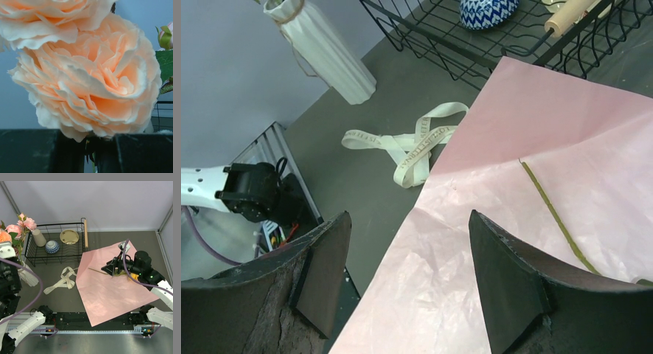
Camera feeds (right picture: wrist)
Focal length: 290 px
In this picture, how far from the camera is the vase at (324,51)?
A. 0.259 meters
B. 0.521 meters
B.
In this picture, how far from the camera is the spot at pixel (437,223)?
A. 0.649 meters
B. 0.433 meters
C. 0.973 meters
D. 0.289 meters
B.
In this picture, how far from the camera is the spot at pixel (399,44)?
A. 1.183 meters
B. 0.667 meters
B.
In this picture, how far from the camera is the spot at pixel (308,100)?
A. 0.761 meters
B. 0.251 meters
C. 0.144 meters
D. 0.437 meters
A.
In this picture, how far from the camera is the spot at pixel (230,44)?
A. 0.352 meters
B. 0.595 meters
B.
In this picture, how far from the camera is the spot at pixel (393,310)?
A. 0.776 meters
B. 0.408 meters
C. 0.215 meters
B.
